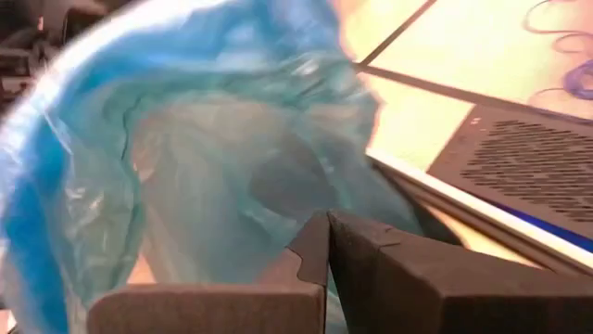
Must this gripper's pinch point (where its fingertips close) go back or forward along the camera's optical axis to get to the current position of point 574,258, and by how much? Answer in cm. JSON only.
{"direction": "forward", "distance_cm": 20.6}

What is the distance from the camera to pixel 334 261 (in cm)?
8.9

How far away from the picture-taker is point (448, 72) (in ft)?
5.32

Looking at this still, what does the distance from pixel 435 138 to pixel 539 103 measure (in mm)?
449

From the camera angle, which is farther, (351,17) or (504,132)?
(351,17)

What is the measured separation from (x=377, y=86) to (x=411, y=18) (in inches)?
27.76

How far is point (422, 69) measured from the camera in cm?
172.6

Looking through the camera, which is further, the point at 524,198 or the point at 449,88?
the point at 449,88

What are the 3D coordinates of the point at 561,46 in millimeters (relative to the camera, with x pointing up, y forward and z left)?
(591, 1427, -1267)

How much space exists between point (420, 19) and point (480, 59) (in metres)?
0.64

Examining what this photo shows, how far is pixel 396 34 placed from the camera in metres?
2.04

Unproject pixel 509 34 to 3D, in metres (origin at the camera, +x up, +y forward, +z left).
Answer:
(0.735, 1.615, -1.149)

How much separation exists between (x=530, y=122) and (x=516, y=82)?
0.97m

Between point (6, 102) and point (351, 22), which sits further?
point (351, 22)

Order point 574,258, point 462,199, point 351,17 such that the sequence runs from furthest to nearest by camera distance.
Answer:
point 351,17 > point 462,199 > point 574,258

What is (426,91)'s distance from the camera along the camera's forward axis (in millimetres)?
1606

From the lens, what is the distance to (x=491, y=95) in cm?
141.8

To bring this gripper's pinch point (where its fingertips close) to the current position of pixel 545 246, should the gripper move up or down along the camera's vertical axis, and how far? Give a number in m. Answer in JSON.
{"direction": "down", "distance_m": 0.066}

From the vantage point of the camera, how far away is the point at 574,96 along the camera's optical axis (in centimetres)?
125.2

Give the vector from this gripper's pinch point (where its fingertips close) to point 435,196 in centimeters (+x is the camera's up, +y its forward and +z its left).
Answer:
(-1.9, 31.7, -18.5)

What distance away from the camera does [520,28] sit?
161.3 centimetres

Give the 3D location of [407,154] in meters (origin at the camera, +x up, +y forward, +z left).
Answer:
(0.074, 1.407, -0.514)

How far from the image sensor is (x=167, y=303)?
1.38 inches

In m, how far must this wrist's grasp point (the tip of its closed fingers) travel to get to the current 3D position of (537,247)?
0.35

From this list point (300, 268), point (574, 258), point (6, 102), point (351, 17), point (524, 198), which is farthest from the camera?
point (351, 17)

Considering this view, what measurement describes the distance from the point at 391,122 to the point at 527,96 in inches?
23.49

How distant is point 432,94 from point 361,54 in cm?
66.5
